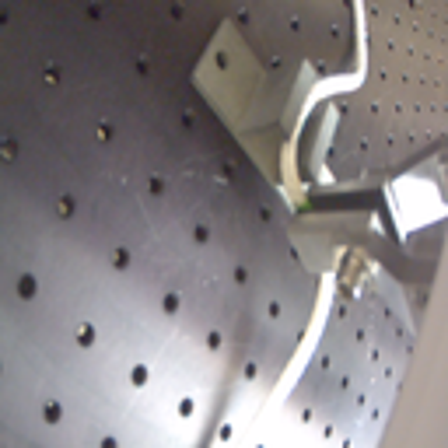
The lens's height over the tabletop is 12 cm.
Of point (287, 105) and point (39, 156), point (39, 156) is lower.
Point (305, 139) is 2 cm above the tabletop.
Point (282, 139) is 2 cm above the tabletop.
